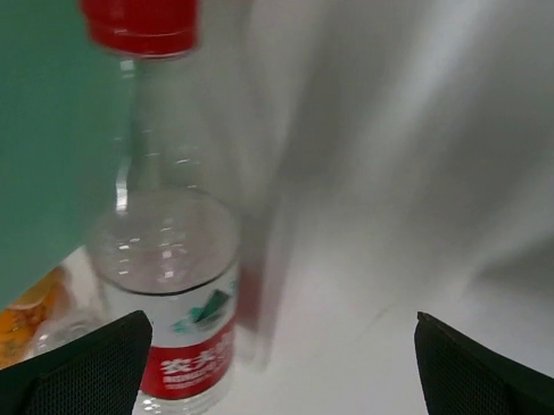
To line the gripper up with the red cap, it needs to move 0.035 metres to the left.
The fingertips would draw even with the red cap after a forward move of 0.041 metres.
